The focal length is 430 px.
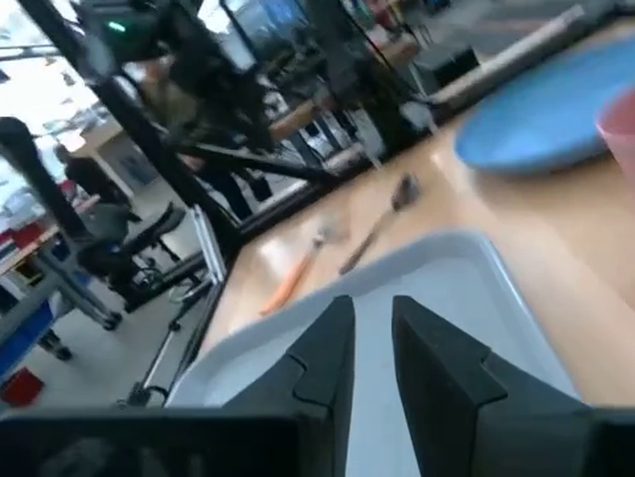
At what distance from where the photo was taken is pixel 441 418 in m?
0.07

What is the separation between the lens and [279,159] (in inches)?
30.99

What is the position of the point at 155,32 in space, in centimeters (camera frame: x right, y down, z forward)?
(-17.5, -22.3, 47.0)

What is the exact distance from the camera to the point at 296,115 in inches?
87.31

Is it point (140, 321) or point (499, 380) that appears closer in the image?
point (499, 380)

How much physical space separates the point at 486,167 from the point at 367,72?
0.31 metres

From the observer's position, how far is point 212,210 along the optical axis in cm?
80.1

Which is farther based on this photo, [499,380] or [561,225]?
[561,225]

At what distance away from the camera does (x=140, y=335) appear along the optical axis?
3248mm

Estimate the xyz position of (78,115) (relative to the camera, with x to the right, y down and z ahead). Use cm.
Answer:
(-234.4, -120.5, 430.3)

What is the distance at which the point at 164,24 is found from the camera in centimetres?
47.8

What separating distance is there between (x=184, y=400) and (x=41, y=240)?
375.4 centimetres

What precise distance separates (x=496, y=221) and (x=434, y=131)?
1.180ft

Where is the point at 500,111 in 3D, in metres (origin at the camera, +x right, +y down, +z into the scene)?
(0.248, -0.171, 0.566)

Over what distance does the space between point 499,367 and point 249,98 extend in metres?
0.47

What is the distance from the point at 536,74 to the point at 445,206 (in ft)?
0.84

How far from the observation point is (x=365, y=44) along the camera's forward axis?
668mm

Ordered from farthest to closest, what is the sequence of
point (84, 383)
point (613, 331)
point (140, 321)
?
point (140, 321) → point (84, 383) → point (613, 331)

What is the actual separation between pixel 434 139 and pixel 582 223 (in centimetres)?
39.0

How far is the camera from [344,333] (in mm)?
82

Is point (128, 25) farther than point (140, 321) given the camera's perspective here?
No

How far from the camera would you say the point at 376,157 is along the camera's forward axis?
0.75 meters

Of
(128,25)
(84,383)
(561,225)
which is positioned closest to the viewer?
(561,225)
